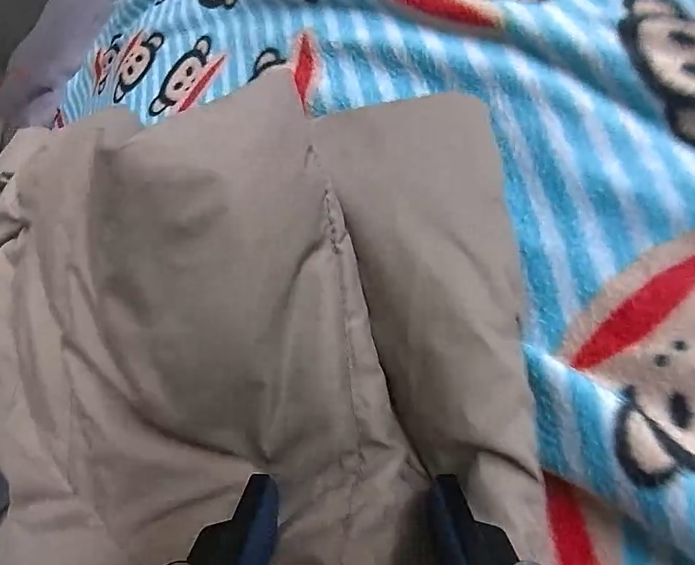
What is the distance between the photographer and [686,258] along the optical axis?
0.116 metres

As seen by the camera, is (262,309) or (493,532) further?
(262,309)

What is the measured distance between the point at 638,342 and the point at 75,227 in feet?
0.665

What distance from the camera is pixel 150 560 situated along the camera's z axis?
114mm

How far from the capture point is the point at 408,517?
0.359 ft

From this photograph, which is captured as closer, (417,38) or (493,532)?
(493,532)

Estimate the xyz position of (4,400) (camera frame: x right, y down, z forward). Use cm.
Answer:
(-14.9, 4.2, 14.8)

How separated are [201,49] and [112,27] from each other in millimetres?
247

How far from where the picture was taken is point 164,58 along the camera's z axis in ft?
1.148

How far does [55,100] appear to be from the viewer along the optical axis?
23.04 inches

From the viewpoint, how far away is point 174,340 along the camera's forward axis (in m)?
0.117

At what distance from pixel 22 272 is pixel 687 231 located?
0.844ft

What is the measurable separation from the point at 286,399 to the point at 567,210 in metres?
0.113

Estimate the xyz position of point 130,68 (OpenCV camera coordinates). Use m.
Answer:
(-0.209, -0.223, 0.375)

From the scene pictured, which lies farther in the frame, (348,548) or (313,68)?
(313,68)

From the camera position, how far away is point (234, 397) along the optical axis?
0.115m

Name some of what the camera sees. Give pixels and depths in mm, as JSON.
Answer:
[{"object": "blanket", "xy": [693, 169], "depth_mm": 119}]

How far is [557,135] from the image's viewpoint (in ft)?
0.490
